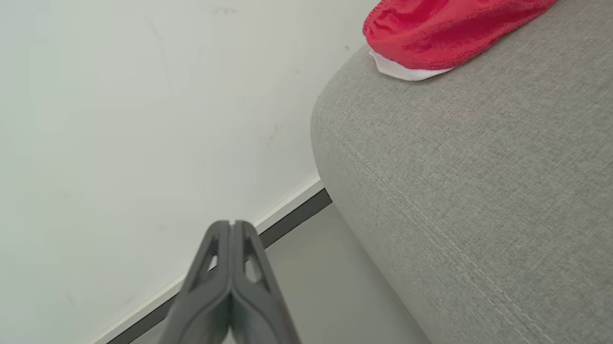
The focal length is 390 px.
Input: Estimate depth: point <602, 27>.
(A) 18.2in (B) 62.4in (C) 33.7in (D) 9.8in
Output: D
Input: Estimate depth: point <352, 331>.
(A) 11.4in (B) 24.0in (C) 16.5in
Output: B
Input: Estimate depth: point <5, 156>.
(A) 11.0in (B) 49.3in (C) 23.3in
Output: C
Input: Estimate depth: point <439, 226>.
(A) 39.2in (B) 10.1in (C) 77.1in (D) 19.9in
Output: B
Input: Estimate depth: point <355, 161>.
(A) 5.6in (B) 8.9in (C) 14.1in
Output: C
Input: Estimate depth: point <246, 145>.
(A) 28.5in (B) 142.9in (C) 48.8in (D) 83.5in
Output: A
